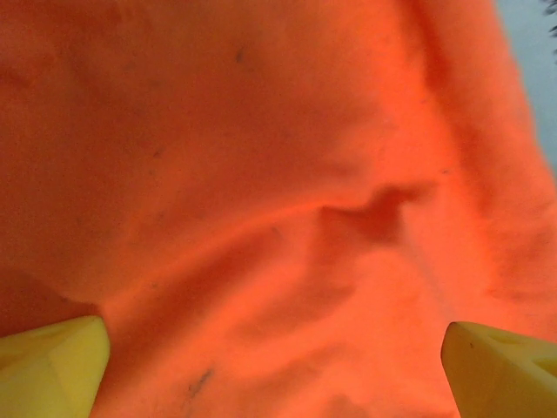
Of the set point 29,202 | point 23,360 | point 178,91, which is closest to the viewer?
point 23,360

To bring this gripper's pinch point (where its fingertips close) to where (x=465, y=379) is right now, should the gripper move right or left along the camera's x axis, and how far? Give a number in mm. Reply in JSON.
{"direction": "right", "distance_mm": 47}

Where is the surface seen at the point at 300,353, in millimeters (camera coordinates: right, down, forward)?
(12, 60, 145)

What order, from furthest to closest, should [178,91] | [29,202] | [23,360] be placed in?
[178,91], [29,202], [23,360]

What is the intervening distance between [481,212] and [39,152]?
0.226 meters

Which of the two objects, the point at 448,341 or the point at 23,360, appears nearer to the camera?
the point at 23,360

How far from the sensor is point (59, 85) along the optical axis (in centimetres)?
9.3

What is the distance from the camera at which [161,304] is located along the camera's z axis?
106 mm

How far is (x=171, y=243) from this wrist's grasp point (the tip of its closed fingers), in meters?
0.043

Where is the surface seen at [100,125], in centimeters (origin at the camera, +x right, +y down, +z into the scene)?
(-5.0, -2.5, 9.8)

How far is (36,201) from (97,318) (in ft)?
0.114

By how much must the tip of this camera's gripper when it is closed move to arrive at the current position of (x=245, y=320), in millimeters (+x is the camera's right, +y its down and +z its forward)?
(-11, 6, 35)

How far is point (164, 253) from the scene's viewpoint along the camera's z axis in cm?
10.5

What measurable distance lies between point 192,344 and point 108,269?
3.9cm

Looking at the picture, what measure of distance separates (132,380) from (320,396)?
9.1 centimetres

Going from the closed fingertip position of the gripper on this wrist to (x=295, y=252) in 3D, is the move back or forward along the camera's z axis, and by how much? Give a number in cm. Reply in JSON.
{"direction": "forward", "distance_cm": 4.9}

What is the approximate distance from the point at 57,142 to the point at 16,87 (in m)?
0.016

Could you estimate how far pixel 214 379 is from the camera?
0.400 ft

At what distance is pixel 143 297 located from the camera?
10.2cm

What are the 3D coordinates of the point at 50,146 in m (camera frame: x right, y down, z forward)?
(-0.060, -0.018, 0.091)

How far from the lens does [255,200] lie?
0.417 feet

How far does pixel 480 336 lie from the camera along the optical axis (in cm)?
8.0

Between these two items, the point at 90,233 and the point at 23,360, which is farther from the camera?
the point at 90,233

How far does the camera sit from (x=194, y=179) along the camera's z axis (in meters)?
0.112

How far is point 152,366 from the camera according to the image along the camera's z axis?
0.102 metres

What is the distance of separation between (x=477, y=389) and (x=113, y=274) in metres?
0.097
